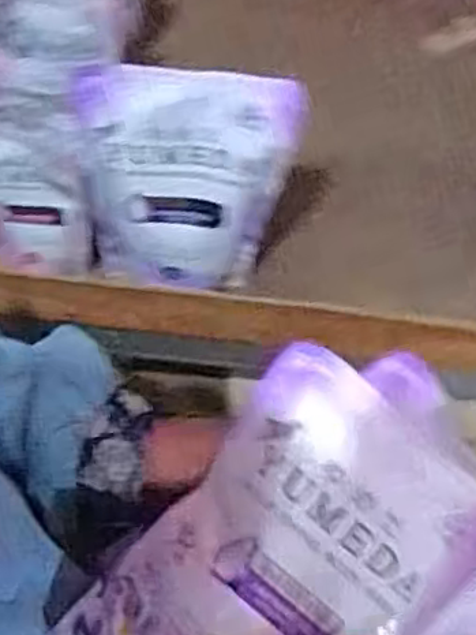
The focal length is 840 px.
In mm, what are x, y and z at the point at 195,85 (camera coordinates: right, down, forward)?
(-26, -135, 512)

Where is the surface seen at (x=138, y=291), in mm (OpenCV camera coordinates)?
(-76, -19, 636)

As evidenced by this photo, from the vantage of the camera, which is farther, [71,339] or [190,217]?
[190,217]

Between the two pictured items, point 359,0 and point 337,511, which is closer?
point 337,511

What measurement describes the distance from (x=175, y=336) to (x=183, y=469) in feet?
0.953

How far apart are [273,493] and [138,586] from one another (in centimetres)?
7.8

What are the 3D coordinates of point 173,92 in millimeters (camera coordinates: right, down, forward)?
(-39, -132, 515)

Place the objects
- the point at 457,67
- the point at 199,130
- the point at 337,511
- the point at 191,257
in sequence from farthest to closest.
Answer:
the point at 457,67 > the point at 191,257 > the point at 199,130 > the point at 337,511

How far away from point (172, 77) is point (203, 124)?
0.036m

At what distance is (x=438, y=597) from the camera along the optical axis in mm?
378

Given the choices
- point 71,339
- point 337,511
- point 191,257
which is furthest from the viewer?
point 191,257

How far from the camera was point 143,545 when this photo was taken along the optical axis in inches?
15.14

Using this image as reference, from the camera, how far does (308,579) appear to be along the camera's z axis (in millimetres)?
366

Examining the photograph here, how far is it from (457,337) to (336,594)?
0.326 metres

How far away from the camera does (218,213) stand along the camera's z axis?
57.5cm

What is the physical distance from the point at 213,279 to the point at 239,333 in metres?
0.061

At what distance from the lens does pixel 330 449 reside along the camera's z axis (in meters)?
0.371

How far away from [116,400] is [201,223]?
7.89 inches

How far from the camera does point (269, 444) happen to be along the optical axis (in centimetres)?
37.3

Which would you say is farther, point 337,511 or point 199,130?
point 199,130

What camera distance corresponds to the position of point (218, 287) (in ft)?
2.127

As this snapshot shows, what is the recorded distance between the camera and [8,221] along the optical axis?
60.9 cm

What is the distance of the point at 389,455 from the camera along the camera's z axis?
376 millimetres
